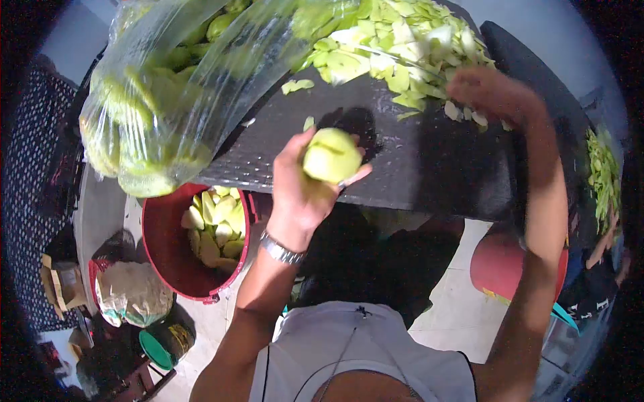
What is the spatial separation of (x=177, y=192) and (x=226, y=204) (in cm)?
24.2

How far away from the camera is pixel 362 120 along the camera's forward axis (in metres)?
0.332

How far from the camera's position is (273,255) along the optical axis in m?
0.271

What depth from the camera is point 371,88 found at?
33.5 cm

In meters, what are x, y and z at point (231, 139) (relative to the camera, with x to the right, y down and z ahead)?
(-0.160, -0.108, 0.339)

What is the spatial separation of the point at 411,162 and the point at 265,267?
0.290 m

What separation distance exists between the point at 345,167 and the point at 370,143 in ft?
0.350

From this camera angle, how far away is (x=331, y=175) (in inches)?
9.80

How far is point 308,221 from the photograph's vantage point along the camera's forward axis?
0.854 feet

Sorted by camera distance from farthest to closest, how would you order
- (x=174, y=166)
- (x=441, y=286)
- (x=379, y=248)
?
(x=441, y=286) > (x=379, y=248) > (x=174, y=166)

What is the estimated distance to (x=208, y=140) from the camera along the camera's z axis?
26.5 centimetres

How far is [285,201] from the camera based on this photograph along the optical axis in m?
0.253

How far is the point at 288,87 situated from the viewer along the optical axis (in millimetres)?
340

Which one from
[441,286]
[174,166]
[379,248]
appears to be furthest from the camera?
[441,286]

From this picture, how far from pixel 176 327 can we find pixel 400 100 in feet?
5.024

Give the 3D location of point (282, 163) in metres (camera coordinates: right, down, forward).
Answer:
(-0.047, -0.044, 0.250)

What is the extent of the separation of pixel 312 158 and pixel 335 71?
21.6cm

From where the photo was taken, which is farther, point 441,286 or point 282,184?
point 441,286

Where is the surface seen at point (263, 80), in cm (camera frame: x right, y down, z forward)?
(-9.4, -19.9, 29.4)

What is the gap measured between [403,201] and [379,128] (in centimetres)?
13.0

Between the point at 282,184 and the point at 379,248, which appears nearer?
the point at 282,184

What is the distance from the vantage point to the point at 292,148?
9.92 inches
